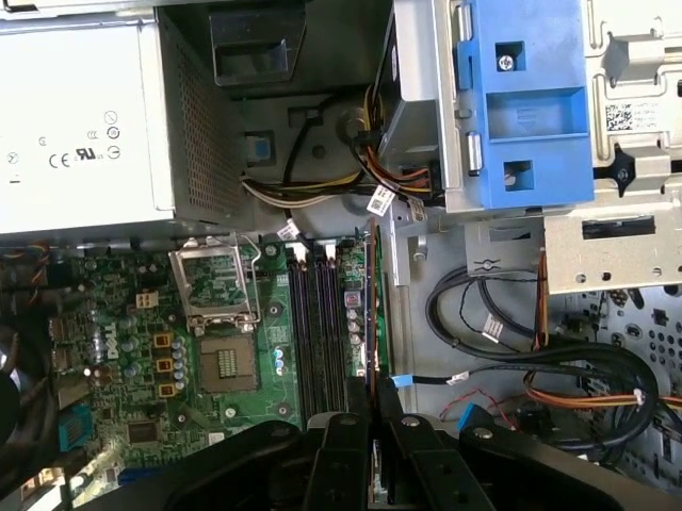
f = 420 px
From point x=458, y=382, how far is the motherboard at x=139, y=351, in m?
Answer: 0.237 metres
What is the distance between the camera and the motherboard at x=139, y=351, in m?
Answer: 0.307 metres
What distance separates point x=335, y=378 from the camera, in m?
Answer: 0.304 metres
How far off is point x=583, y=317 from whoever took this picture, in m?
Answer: 0.315 metres
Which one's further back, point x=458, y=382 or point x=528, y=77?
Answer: point x=458, y=382
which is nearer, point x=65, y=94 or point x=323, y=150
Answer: point x=65, y=94
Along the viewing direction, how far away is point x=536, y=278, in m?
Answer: 0.262 metres
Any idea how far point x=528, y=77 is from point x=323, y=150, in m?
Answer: 0.182 metres
